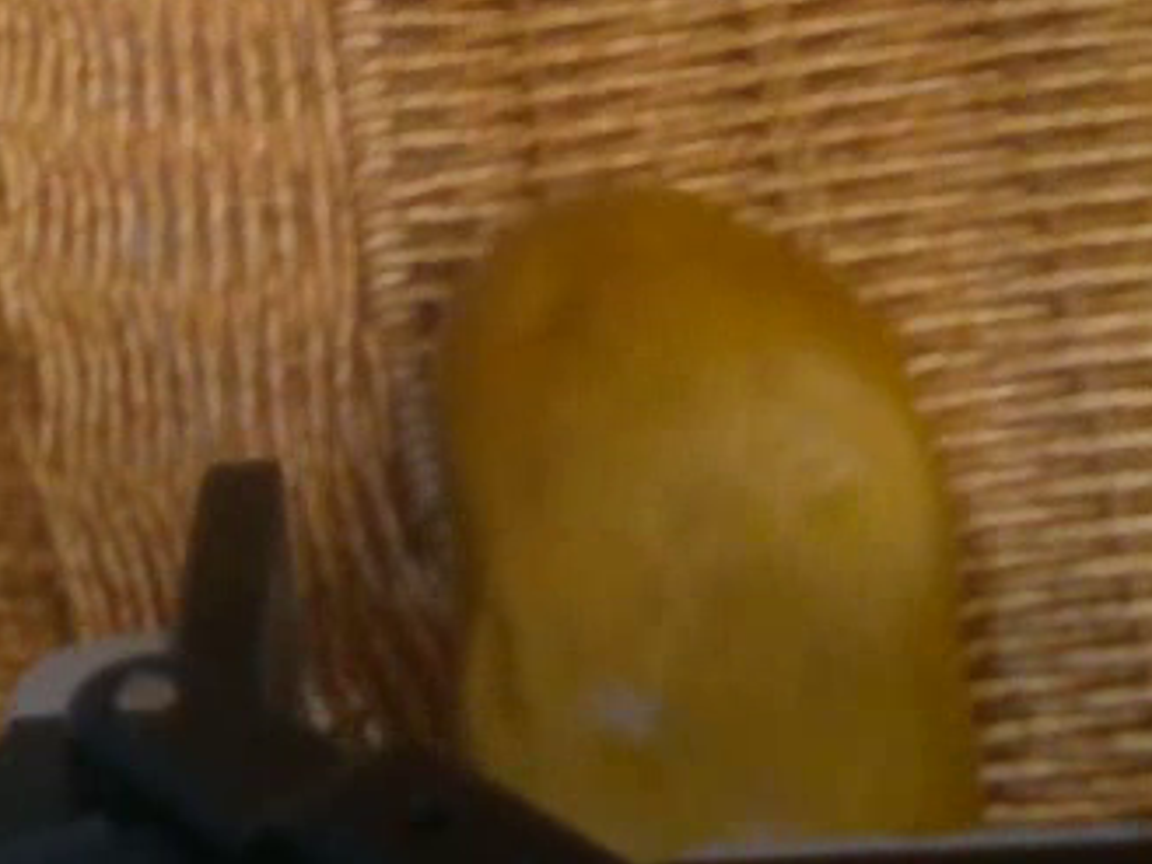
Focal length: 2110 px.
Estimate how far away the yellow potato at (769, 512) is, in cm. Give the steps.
Actual span: about 5.2 cm
Opposite edges: (461, 545), (942, 494)
Span in pixels = sqrt((942 - 461)^2 + (545 - 494)^2) = 484 px
Distance from the camera = focal length * actual span / span in pixels = 2110 * 5.2 / 484 = 22.7 cm
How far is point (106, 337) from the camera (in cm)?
26.5
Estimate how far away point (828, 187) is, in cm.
26.9
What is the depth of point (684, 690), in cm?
21.8
